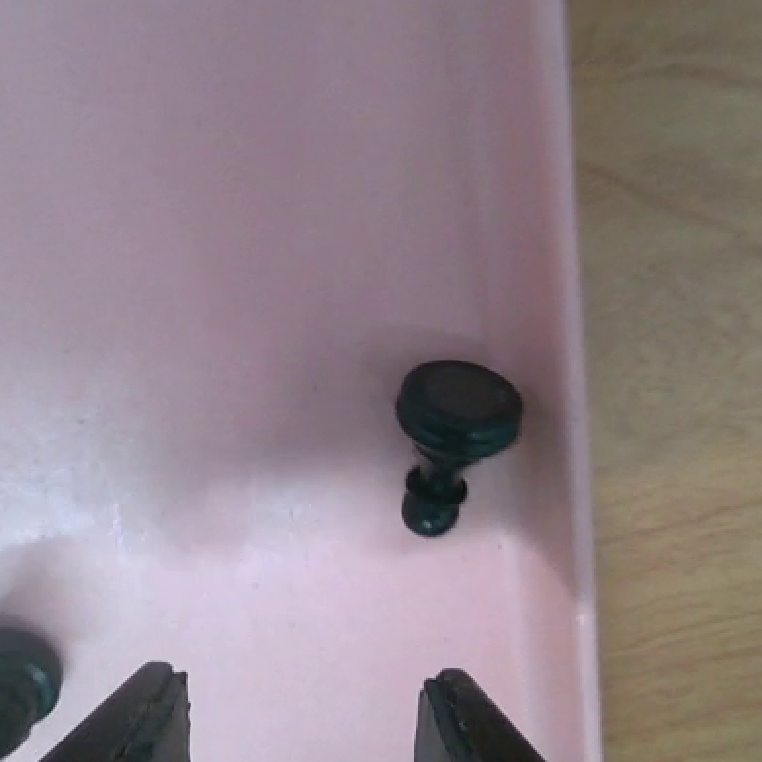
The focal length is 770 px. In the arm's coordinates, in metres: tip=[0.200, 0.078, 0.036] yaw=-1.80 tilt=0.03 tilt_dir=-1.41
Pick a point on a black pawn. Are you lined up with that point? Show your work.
Black pawn: at (456, 411)
Where the gripper would land: (308, 589)
Offset right in the picture: about 0.018 m
Offset up in the picture: about 0.033 m
Picture right, in the arm's axes = (cos(yaw), sin(yaw)) = (cos(-1.80), sin(-1.80)) = (-0.227, -0.974)
Picture up, in the arm's axes = (-sin(yaw), cos(yaw)) = (0.974, -0.227)
Move = offset right * picture right + offset up * picture up = 0.018 * (-0.227, -0.974) + 0.033 * (0.974, -0.227) = (0.028, -0.025) m
Target = tip + move = (0.200, 0.078) + (0.028, -0.025) = (0.228, 0.053) m
Distance to move = sqrt(0.028^2 + (-0.025)^2) = 0.038 m
Lined up (within 0.02 m)? 0.038 >= 0.02, so no
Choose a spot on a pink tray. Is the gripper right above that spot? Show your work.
Pink tray: at (71, 266)
Where the gripper would land: (308, 589)
Offset right in the picture: about -0.030 m
Offset up in the picture: about 0.049 m
Picture right, in the arm's axes = (cos(yaw), sin(yaw)) = (cos(-1.80), sin(-1.80)) = (-0.227, -0.974)
Picture up, in the arm's axes = (-sin(yaw), cos(yaw)) = (0.974, -0.227)
Move = offset right * picture right + offset up * picture up = -0.030 * (-0.227, -0.974) + 0.049 * (0.974, -0.227) = (0.055, 0.018) m
Target = tip + move = (0.200, 0.078) + (0.055, 0.018) = (0.255, 0.096) m
Distance to move = sqrt(0.055^2 + 0.018^2) = 0.058 m
Lined up (within 0.02 m)? 0.058 >= 0.02, so no
